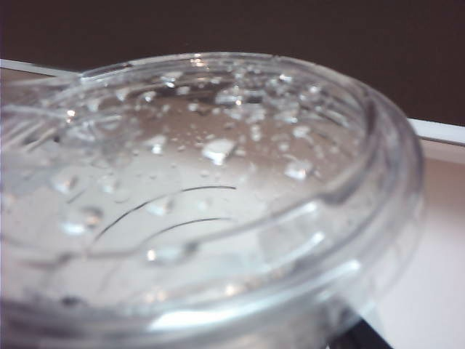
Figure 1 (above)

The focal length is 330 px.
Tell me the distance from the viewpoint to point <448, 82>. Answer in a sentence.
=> Its depth is about 25 cm.
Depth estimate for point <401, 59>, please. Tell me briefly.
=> 26 cm, roughly.
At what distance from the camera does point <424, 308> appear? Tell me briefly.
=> 16 cm or so.
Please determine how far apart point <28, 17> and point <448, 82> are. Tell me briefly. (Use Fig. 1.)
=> 51 cm or so.
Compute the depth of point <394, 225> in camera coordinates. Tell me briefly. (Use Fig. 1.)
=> Estimated at 22 cm.
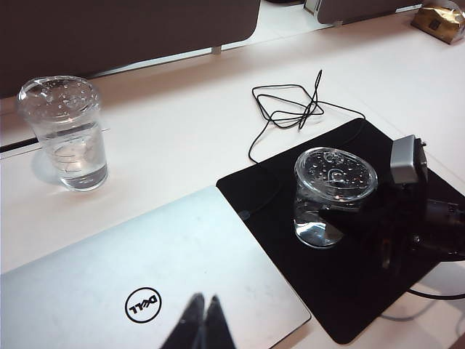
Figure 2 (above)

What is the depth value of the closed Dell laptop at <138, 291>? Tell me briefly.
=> 39 cm or so.
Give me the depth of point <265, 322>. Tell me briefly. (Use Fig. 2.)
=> 39 cm or so.
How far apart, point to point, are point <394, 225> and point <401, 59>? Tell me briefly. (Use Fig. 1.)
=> Around 13 cm, point to point.
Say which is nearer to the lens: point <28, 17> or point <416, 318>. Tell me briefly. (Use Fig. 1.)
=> Point <416, 318>, it seems.
